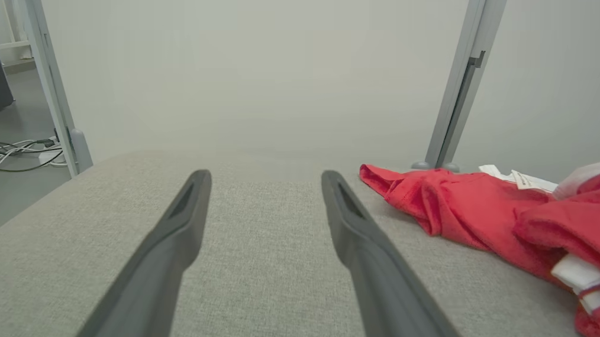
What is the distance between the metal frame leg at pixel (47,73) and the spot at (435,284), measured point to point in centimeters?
About 102.2 centimetres.
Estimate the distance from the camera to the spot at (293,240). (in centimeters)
Looks like 27.3 centimetres.
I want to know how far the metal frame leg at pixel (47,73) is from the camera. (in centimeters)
73.0 centimetres or so.
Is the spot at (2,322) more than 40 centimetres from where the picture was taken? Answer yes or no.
No
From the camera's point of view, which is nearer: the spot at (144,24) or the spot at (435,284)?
The spot at (435,284) sits closer.
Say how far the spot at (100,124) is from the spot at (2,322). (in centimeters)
I'd say 71.4 centimetres.
